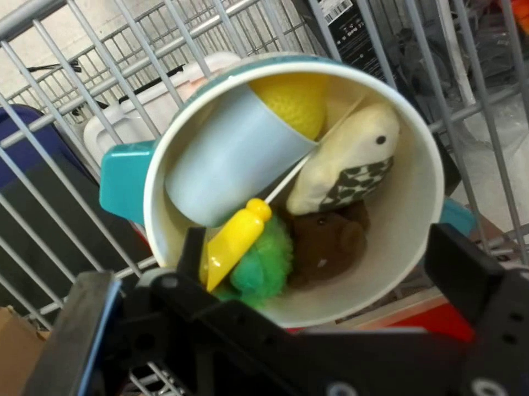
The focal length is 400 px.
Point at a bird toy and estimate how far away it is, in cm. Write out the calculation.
Pixel: (345, 159)
Edge pixels: (319, 144), (377, 187)
Size in pixels = √((377 - 319)² + (187 - 144)²) = 72 px
Physical size ≈ 3.3 cm
Depth = focal length · physical size / size in pixels = 400 · 3.3 / 72 = 18.3 cm
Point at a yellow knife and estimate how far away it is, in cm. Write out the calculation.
Pixel: (239, 240)
Edge pixels: (218, 231), (245, 253)
Size in pixels = √((245 - 218)² + (253 - 231)²) = 35 px
Physical size ≈ 1.5 cm
Depth = focal length · physical size / size in pixels = 400 · 1.5 / 35 = 17.1 cm
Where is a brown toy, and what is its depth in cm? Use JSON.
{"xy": [325, 248], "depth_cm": 19.9}
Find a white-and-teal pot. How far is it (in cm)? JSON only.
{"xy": [400, 238], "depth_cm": 19.5}
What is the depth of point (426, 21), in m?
0.653
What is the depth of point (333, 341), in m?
0.093
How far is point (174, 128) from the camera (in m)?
0.155
